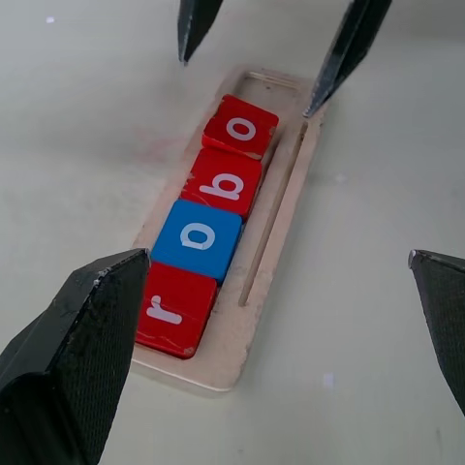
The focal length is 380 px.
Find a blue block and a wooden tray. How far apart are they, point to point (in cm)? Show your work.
Blue block: at (200, 234), depth ≈ 15.8 cm
Wooden tray: at (214, 368), depth ≈ 14.0 cm
Difference across the image ≈ 5.0 cm
Depth difference = 15.8 - 14.0 = 1.8 cm
Total distance = √(difference across the image² + depth difference²) = √(5.0² + 1.8²) = 5.3 cm
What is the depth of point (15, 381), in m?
0.055
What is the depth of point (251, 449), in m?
0.131
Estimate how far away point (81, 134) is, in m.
0.192
